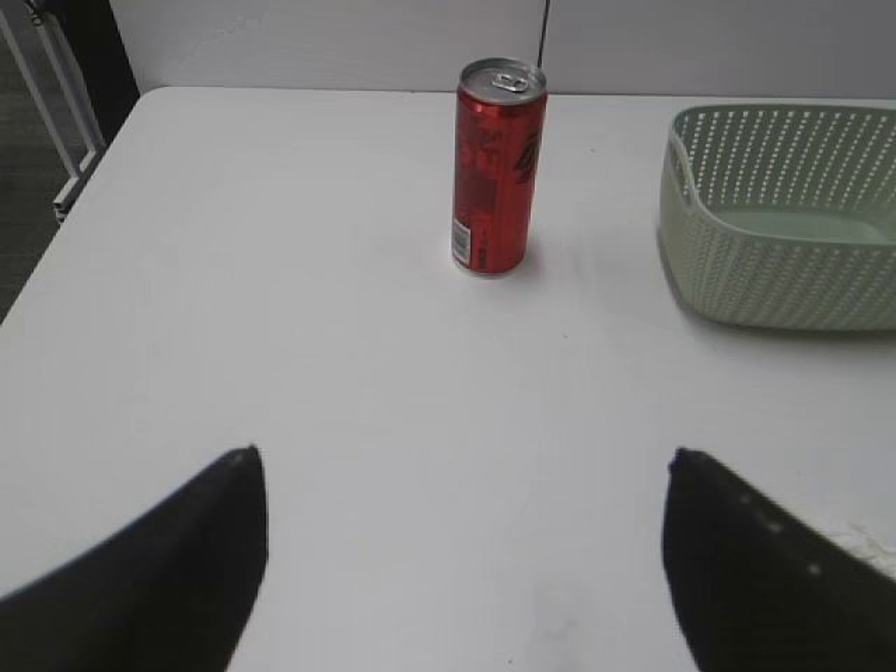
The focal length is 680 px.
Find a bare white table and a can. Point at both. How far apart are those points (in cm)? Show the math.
Bare white table: at (324, 364), depth: about 45.4 cm
Can: at (497, 167), depth: about 44.2 cm
Difference in the image plane: about 17.1 cm
Depth difference = 45.4 - 44.2 = 1.2 cm
Distance = sqrt(difference in the image plane^2 + depth difference^2) = sqrt(17.1^2 + 1.2^2) = 17.1 cm
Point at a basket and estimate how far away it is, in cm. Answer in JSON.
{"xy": [784, 216], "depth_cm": 55.4}
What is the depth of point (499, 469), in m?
0.40
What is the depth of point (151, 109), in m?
0.68
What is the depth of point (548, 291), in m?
0.50
